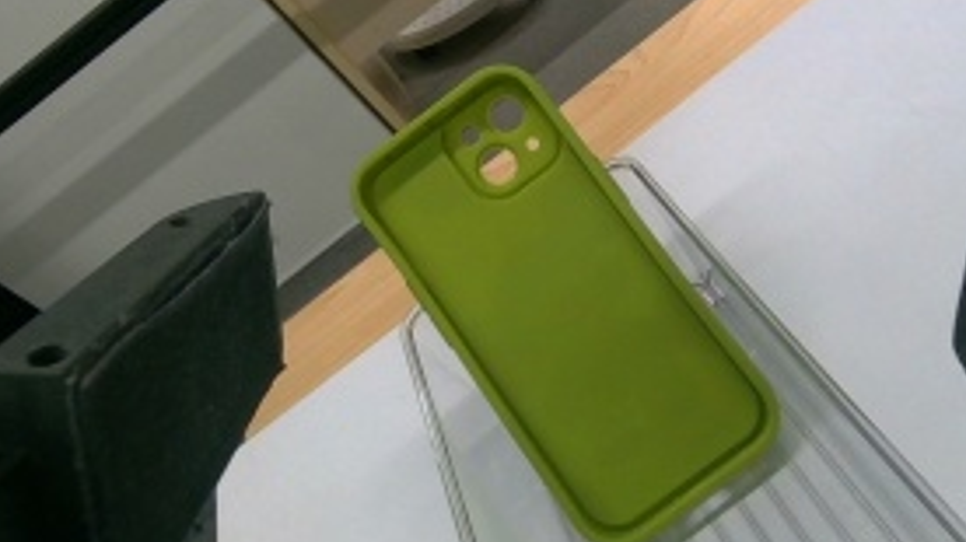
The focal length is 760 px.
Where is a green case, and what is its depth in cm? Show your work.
Pixel: (621, 382)
Edges: (420, 120), (704, 498)
Size in pixels = sqrt((704 - 420)**2 + (498 - 120)**2) = 473 px
True size ~ 15.4 cm
Distance from the camera = focal length * true size / size in pixels = 760 * 15.4 / 473 = 24.7 cm
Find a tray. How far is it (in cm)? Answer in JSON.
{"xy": [834, 526], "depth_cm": 22.0}
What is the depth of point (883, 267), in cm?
26.7
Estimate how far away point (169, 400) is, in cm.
7.1
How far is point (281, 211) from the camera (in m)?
1.458
